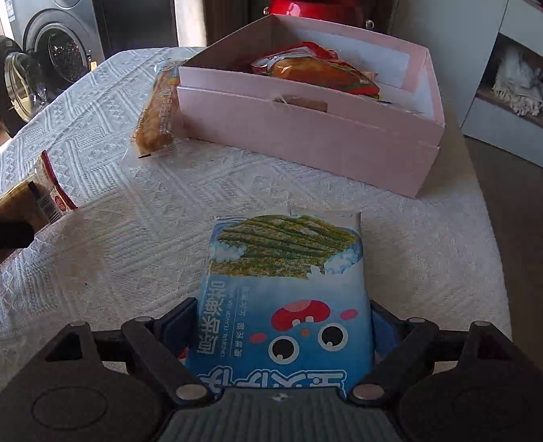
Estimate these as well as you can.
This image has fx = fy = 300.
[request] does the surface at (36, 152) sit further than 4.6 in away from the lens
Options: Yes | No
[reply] Yes
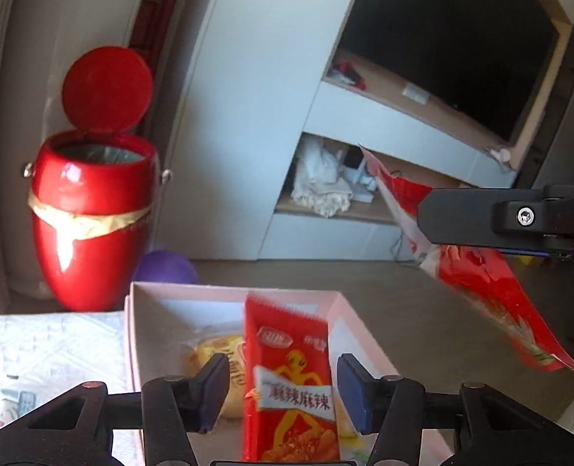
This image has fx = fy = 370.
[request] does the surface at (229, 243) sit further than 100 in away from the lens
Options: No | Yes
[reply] No
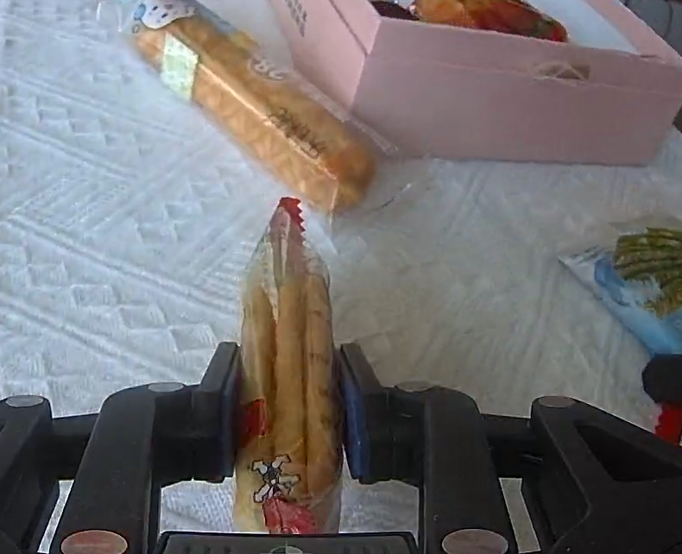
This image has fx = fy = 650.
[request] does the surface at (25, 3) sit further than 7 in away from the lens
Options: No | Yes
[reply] Yes
